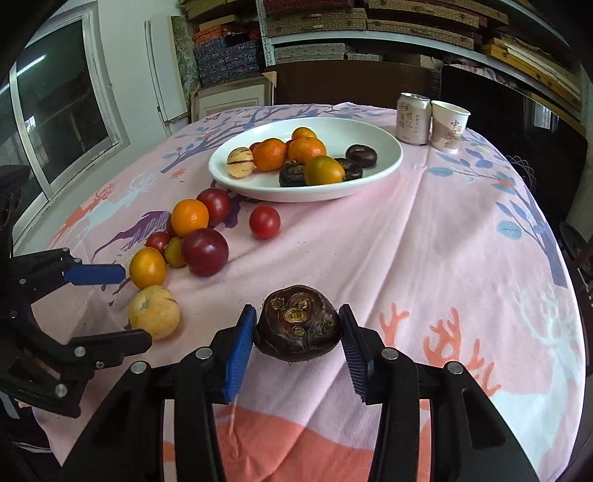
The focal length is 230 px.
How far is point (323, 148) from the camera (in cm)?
25.1
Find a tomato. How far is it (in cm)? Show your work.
Location: (264, 220)
Opposite edges: (264, 205), (264, 239)
Size in pixels = 239 − 205 = 34 px
Actual size ≈ 3.0 cm
Distance from the camera = focal length × actual size ÷ size in pixels = 230 × 3.0 ÷ 34 = 20.3 cm
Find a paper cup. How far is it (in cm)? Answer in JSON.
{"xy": [449, 119], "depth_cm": 26.0}
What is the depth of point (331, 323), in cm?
10.5
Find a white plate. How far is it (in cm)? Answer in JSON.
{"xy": [338, 134], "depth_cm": 34.0}
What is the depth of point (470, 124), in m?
0.682
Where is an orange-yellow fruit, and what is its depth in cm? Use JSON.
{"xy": [190, 215], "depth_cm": 17.8}
